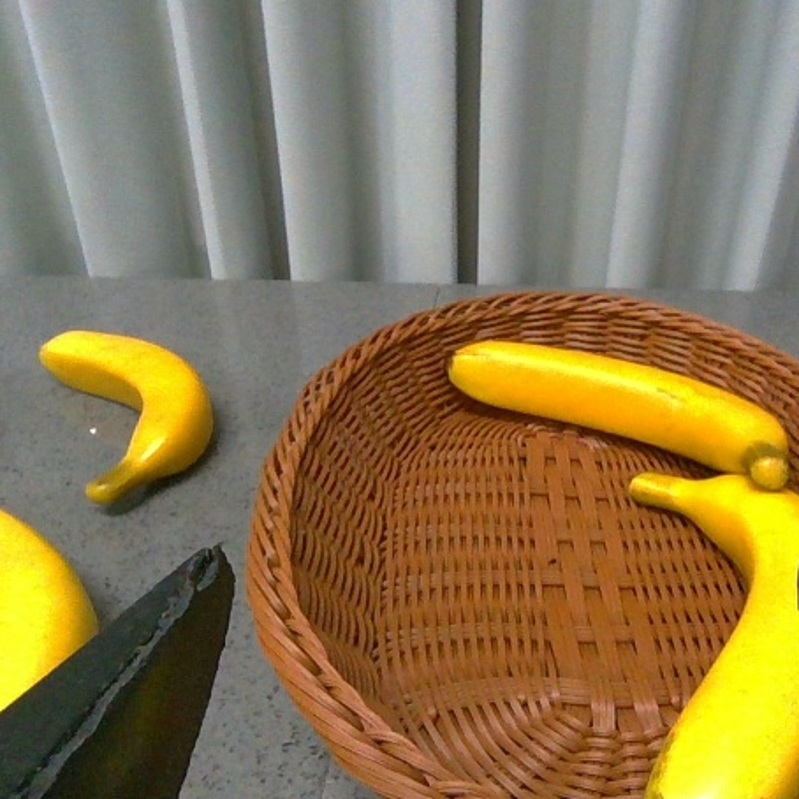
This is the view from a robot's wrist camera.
Prompt: Is the long yellow banana at <747, 745> closest to the right or left edge of the photo?
Response: Right.

Prompt: In a horizontally flipped print of this photo, which half, left or right, should you tell a friend to check for the long yellow banana at <747, 745>?
Response: Left.

